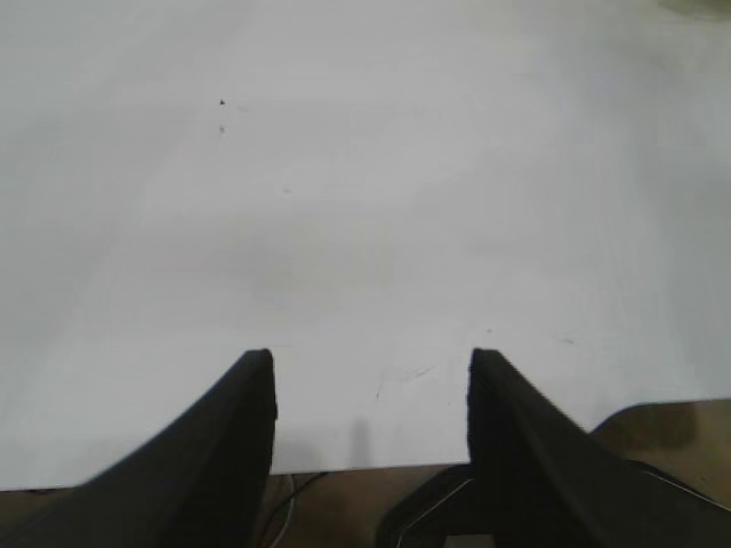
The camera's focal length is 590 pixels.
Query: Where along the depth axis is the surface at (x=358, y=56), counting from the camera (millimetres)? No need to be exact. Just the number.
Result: 318
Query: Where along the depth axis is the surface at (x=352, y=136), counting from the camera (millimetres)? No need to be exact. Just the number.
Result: 302
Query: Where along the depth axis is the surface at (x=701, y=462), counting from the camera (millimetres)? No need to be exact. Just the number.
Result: 256
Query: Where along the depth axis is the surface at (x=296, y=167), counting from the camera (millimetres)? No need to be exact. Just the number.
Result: 296
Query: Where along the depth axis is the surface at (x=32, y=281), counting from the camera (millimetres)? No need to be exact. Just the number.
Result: 272
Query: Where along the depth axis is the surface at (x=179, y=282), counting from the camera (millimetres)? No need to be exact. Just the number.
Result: 274
